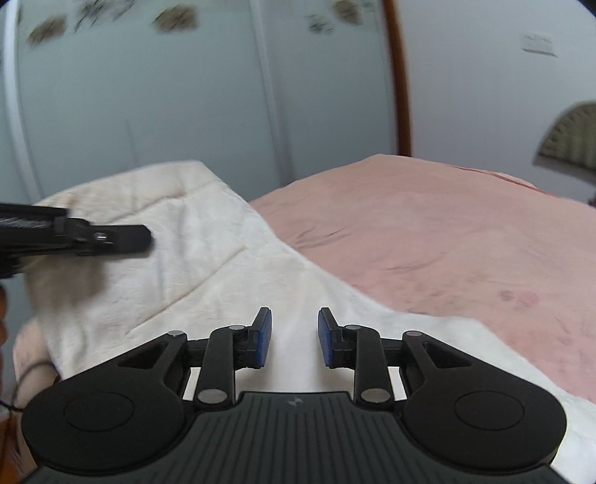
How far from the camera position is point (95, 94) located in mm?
523

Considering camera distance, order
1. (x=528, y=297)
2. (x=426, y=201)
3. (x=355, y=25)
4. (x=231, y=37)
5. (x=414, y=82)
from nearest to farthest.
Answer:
(x=528, y=297) → (x=426, y=201) → (x=231, y=37) → (x=355, y=25) → (x=414, y=82)

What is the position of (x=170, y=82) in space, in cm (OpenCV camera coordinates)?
(-38.3, -50.6, 65.3)

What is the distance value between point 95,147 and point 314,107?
2.747 feet

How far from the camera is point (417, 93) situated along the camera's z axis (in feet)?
4.11

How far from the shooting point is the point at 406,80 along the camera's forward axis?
1.26 meters

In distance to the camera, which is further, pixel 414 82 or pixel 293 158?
pixel 414 82

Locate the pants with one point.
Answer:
(186, 261)

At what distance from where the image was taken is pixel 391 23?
1104mm

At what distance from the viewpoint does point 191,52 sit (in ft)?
2.14

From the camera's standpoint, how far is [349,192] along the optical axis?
0.58 meters

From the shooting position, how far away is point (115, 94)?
56.3cm

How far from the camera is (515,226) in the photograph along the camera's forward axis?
38.0 centimetres

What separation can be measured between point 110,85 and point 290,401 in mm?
874

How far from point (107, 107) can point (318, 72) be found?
2.736ft

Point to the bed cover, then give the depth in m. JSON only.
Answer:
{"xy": [447, 242], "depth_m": 0.378}

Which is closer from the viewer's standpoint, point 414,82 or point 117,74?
point 117,74

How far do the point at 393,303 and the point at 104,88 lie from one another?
862mm

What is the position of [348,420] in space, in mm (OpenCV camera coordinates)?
(10, 34, 49)
